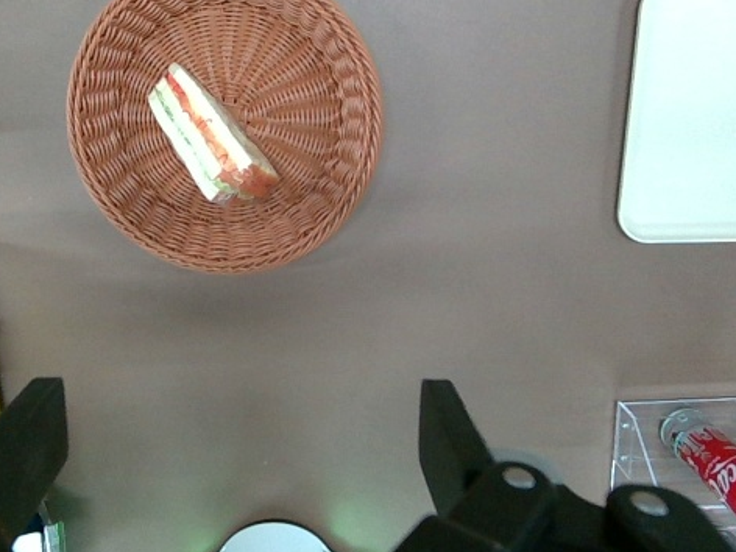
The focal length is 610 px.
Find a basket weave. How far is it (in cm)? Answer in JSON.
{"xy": [248, 24], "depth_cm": 58.2}
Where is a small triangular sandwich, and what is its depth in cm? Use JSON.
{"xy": [228, 167], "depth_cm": 50.2}
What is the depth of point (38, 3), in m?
0.593
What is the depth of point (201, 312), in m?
0.661
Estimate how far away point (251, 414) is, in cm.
68.7
